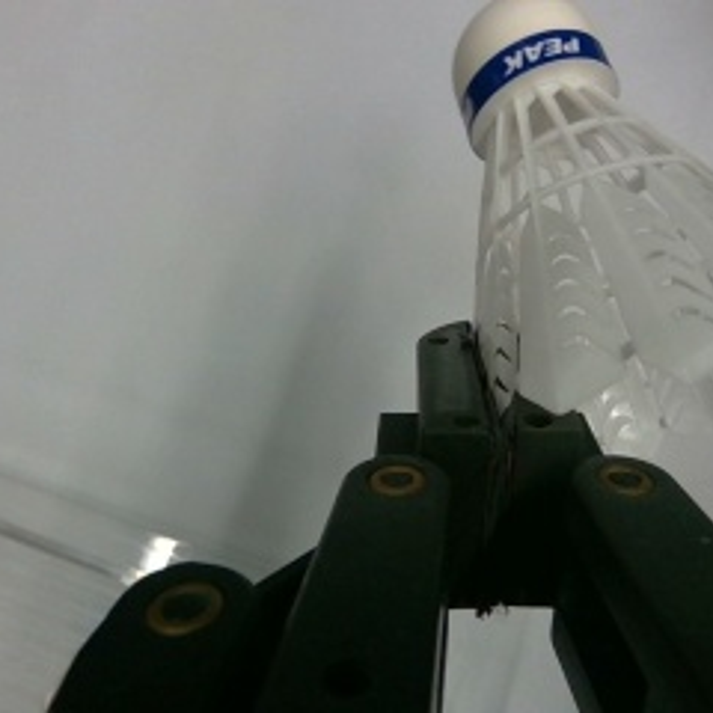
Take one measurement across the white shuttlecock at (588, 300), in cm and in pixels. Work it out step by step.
True span ≈ 4.2 cm
Opposite edges: (497, 403), (705, 170)
Span in the image = sqrt((705 - 497)^2 + (403 - 170)^2) = 312 px
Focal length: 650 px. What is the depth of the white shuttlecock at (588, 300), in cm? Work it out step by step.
Distance = focal length * true span / span in the image = 650 * 4.2 / 312 = 8.8 cm
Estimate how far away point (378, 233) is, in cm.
28.4
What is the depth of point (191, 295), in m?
0.283
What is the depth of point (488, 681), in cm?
25.2
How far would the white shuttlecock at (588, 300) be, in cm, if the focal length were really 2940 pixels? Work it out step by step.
Distance = focal length * true span / span in the image = 2940 * 4.2 / 312 = 39.6 cm
